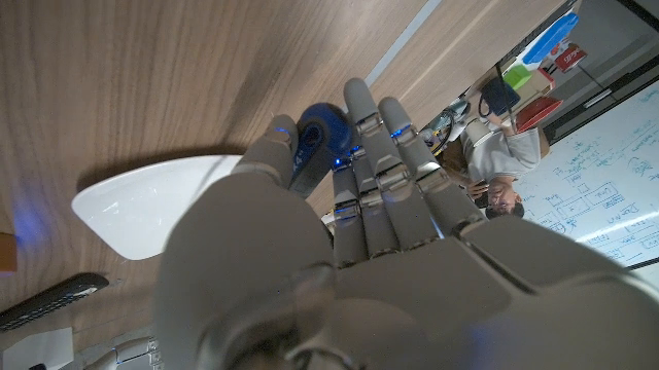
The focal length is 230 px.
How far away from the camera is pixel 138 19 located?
0.488ft

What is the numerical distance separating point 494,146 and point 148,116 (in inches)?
65.68

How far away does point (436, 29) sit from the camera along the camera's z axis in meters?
0.284

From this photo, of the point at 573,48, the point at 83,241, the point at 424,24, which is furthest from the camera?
the point at 573,48

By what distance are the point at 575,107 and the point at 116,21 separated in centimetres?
211.0

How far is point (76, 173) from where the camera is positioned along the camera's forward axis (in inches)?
8.49

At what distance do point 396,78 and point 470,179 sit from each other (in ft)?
4.663

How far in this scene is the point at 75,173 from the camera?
21.5 centimetres

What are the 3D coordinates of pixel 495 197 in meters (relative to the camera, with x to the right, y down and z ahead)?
(1.012, 0.008, 1.398)

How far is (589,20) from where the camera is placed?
4.414 feet

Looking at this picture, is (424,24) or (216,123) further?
(424,24)

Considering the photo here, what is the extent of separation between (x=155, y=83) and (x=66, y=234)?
232mm

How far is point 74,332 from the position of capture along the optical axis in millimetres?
530

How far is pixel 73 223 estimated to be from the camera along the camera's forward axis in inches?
10.36

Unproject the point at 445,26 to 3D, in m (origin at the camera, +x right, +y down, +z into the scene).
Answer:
(0.145, -0.198, 0.288)

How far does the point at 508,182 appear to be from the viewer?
1.398 m

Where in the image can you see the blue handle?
(313, 134)

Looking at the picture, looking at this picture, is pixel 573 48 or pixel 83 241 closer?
pixel 83 241
